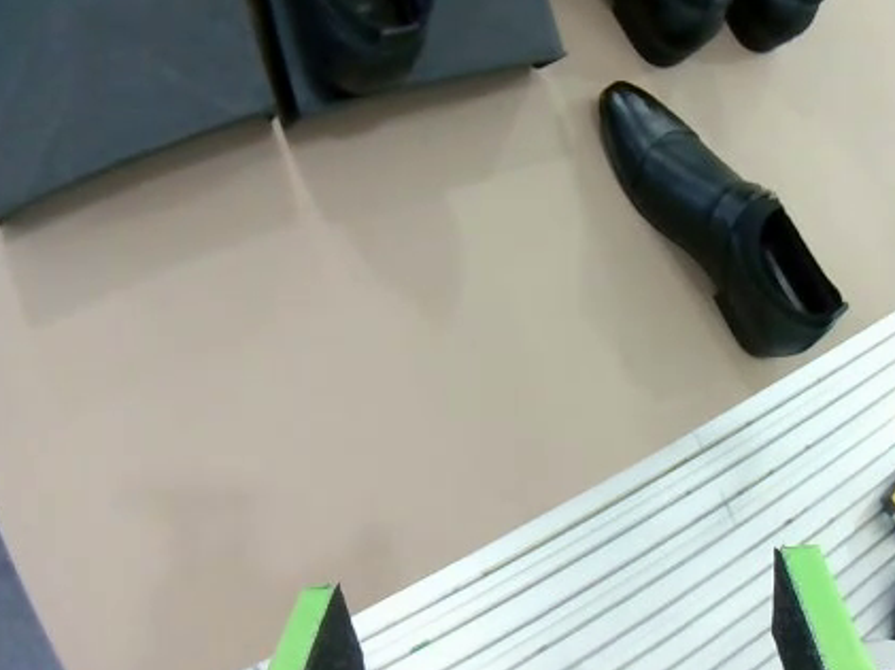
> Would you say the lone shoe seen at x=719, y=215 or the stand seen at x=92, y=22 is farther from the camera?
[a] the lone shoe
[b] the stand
[a]
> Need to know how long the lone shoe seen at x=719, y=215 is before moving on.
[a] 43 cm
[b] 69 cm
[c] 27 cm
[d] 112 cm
[c]
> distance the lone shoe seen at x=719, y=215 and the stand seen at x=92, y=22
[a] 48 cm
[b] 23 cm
[a]
